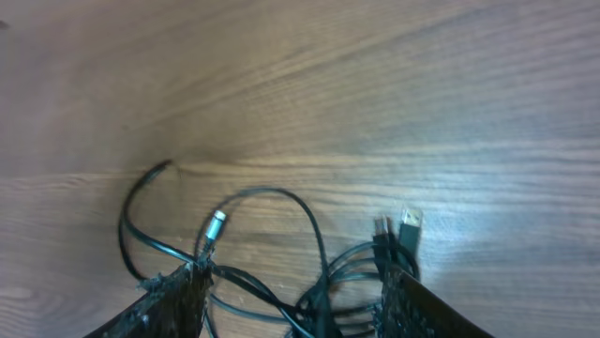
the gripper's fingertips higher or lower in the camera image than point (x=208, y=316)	higher
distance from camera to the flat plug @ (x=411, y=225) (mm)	229
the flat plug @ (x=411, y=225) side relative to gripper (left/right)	right
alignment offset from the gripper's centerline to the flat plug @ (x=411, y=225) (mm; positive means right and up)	[85, -64]
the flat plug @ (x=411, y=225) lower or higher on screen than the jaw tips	higher
